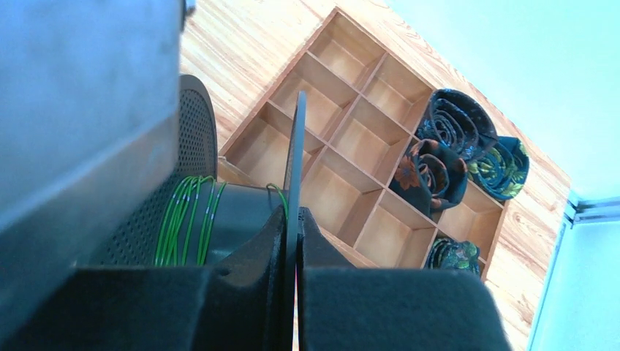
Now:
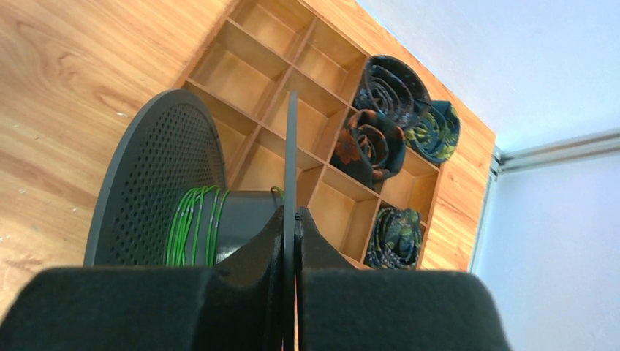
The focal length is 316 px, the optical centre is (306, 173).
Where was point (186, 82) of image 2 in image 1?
[266, 104]
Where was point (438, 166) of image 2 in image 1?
[502, 203]
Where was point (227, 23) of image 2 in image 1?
[305, 54]
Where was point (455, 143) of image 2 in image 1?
[522, 181]
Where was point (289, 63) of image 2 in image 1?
[358, 92]
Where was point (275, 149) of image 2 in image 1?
[337, 170]
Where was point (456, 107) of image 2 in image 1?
[526, 145]
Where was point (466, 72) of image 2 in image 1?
[538, 110]
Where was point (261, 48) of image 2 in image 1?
[333, 78]
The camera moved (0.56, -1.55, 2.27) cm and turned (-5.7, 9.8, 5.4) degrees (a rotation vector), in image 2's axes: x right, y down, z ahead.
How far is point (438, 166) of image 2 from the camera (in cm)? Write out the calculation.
Same point in image 1: (502, 203)
Lens distortion: small
Without the rotation = (502, 203) rotated by (5.7, -9.8, -5.4) degrees = (434, 156)
Parallax in y = 156 - 166 = -10 px
Pixels from centre = 156 - 173 = -17 px
Depth = (focal length * move down - pixels from centre * move ahead) / parallax = (316 * (-1.55) - (-17) * 2.27) / (-10) = (-489.8 - (-38.59)) / (-10) = -451.21 / (-10) = 45.1 cm
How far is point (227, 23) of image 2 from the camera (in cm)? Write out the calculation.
Same point in image 1: (305, 54)
Lens distortion: small
Without the rotation = (305, 54) rotated by (5.7, -9.8, -5.4) degrees = (236, 17)
Parallax in x = 236 - 227 = 9 px, too small to triangulate
Depth by eye ~ 33.0 cm
